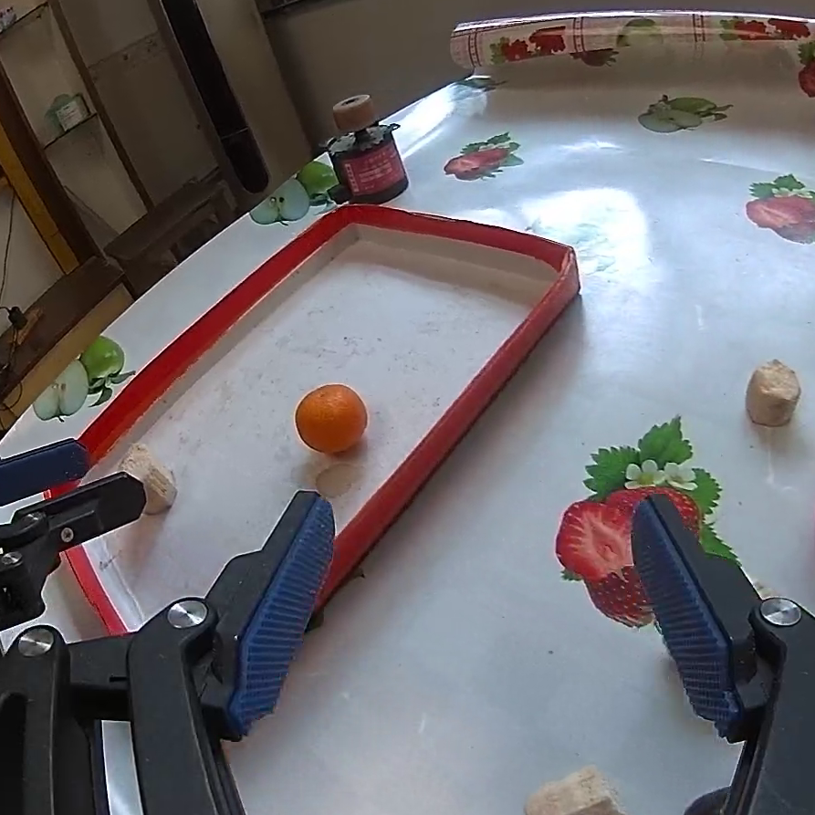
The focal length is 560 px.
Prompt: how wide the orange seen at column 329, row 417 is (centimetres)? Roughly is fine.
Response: Approx. 3 centimetres

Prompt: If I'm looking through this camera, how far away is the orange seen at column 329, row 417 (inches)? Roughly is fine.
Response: Approx. 10 inches

